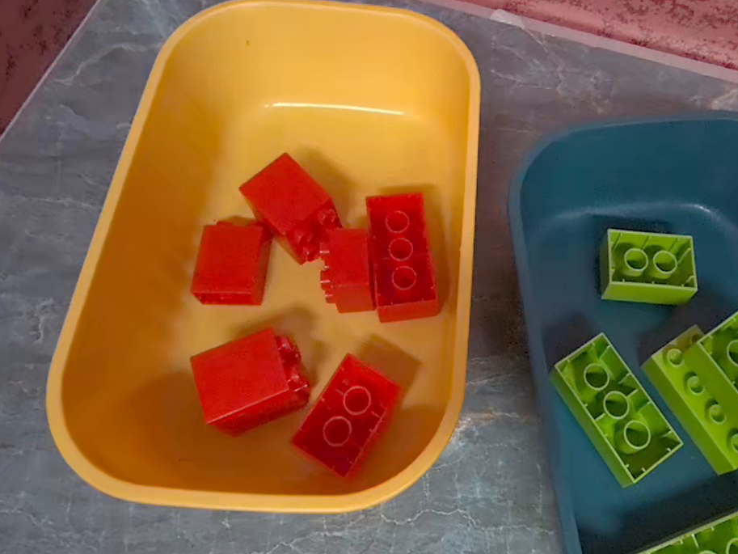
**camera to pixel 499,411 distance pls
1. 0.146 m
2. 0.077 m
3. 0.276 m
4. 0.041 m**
3.

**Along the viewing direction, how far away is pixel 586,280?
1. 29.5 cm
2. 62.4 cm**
1.

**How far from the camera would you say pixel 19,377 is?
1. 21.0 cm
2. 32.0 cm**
2.

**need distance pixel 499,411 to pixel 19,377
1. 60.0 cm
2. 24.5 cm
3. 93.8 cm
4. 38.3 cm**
2.

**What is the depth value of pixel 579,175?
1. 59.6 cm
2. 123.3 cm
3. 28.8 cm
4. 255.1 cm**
3.

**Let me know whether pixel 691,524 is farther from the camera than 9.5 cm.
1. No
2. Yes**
2.

